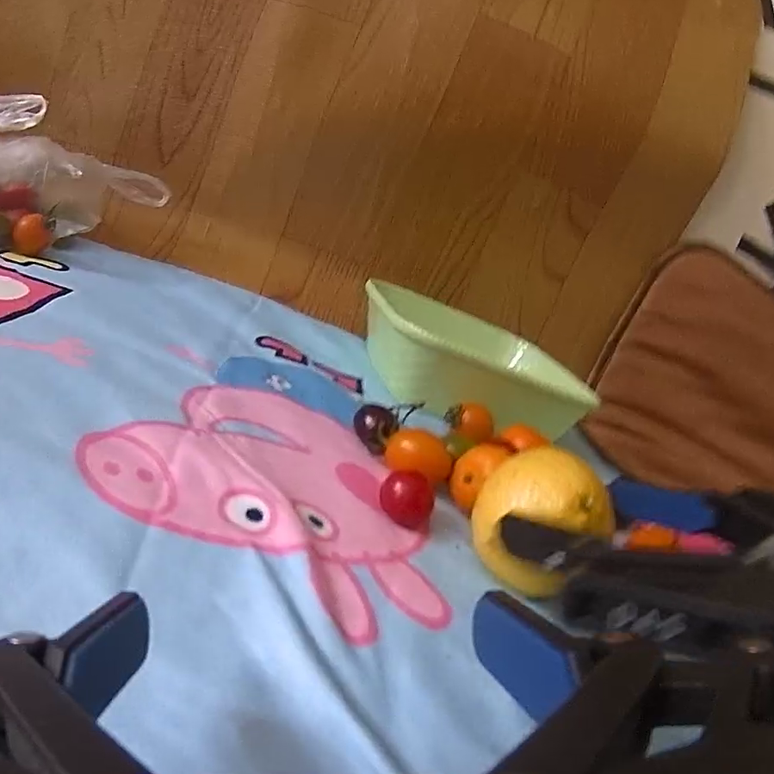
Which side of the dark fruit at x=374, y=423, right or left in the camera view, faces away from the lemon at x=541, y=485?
left

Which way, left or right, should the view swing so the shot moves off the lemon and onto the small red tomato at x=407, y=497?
left

